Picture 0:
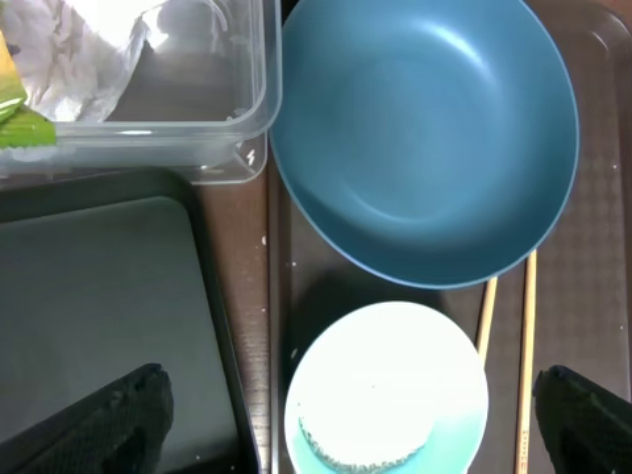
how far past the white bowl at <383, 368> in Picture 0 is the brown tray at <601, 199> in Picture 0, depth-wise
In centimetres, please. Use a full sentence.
The front-to-back separation from the white bowl at <383, 368> in Picture 0 back to the brown tray at <601, 199> in Picture 0 is 5.3 centimetres.
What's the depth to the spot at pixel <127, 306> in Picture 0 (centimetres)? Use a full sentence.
The scene depth at the spot at pixel <127, 306> in Picture 0 is 25.4 centimetres.
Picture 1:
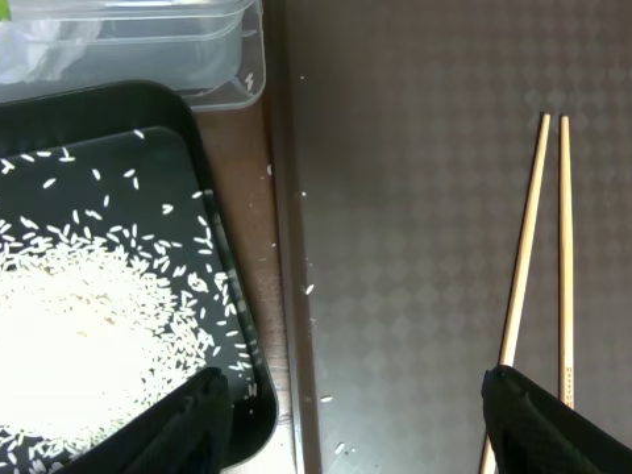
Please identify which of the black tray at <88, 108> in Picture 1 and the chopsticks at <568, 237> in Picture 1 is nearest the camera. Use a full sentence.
Looking at the black tray at <88, 108> in Picture 1 and the chopsticks at <568, 237> in Picture 1, what sits nearer the lens is the black tray.
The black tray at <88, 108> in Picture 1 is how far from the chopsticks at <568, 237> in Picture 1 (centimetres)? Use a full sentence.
The actual distance between the chopsticks at <568, 237> in Picture 1 and the black tray at <88, 108> in Picture 1 is close to 29.2 centimetres.
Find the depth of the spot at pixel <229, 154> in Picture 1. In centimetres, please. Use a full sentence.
The spot at pixel <229, 154> in Picture 1 is at a depth of 24.9 centimetres.
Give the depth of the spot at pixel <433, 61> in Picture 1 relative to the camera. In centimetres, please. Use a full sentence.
Measured from the camera, the spot at pixel <433, 61> in Picture 1 is 26.7 centimetres away.
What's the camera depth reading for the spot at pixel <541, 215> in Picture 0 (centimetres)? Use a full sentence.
The distance from the camera to the spot at pixel <541, 215> in Picture 0 is 26.2 centimetres.
